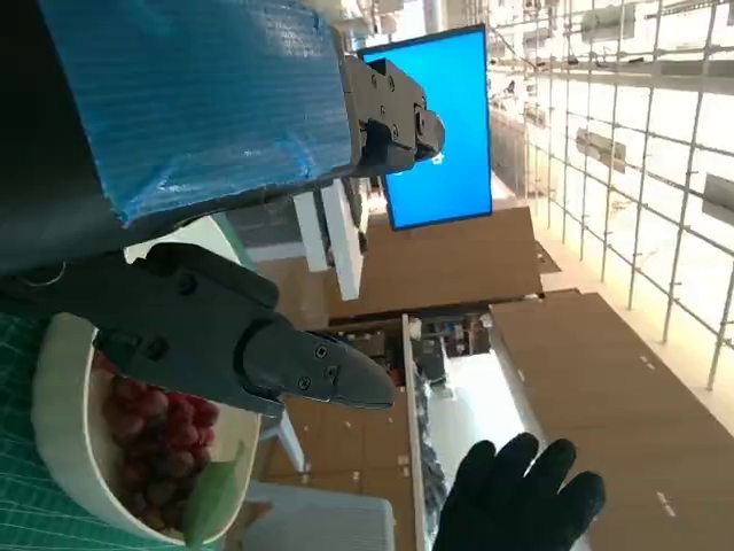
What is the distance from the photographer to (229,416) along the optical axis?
406 mm

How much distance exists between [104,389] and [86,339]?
8.1cm

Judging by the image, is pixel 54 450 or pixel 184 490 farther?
pixel 184 490

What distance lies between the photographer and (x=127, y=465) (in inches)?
11.99

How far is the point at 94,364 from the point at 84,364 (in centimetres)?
6.8

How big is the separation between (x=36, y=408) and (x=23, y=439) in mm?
19

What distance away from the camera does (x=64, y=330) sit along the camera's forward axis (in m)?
0.241

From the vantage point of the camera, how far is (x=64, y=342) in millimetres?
237

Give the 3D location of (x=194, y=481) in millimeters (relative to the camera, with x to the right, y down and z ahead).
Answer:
(-121, 144, 317)

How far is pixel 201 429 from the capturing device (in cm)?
34.0

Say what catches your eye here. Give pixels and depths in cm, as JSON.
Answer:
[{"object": "red grapes", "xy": [156, 431], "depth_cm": 31.7}]

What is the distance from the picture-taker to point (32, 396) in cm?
23.5

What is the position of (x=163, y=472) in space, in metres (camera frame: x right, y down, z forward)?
(-0.139, 0.133, 0.307)

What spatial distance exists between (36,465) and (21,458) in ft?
0.034

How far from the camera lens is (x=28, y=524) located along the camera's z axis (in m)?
0.229

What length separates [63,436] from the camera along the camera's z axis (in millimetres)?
220
